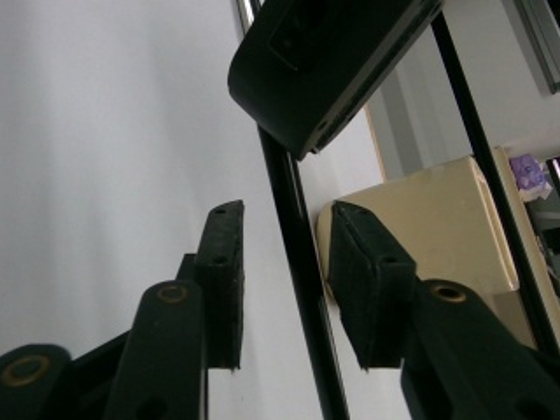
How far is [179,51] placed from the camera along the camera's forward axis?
0.212 metres

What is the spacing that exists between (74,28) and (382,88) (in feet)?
5.083

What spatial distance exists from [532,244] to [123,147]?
4.708 feet

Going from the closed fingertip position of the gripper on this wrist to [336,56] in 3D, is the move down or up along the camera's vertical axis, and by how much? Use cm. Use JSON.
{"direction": "up", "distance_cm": 3.4}

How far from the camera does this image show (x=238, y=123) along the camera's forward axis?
0.792ft

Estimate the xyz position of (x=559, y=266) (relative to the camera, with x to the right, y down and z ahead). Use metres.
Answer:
(1.263, 0.259, 1.795)

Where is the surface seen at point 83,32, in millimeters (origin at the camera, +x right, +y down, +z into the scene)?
(-86, -77, 159)

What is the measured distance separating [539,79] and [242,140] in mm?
1346

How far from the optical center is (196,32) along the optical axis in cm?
23.3

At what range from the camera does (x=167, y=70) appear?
19.8 cm

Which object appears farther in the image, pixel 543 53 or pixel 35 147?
pixel 543 53

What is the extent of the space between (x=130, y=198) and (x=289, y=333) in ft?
0.395

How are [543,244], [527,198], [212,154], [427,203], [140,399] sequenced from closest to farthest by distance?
[140,399]
[212,154]
[427,203]
[527,198]
[543,244]

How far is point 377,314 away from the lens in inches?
2.82

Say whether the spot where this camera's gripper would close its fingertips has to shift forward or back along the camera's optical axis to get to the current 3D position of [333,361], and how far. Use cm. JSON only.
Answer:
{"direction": "back", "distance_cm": 2.6}

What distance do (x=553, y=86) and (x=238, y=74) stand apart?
145.1cm

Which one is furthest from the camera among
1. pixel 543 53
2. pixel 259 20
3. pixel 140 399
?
pixel 543 53

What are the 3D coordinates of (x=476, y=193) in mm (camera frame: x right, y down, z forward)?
(110, -9, 220)

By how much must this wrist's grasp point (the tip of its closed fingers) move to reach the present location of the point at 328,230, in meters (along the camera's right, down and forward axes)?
(0.031, 0.008, 0.155)

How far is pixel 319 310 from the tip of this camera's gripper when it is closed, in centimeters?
3.3

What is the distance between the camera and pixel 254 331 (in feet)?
0.640

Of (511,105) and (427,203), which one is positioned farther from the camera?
(511,105)

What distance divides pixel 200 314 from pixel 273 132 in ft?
0.134

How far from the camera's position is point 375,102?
1.572 m

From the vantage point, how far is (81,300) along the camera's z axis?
12.5 cm

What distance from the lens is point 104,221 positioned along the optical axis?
14.2cm

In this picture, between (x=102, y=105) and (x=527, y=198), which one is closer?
(x=102, y=105)
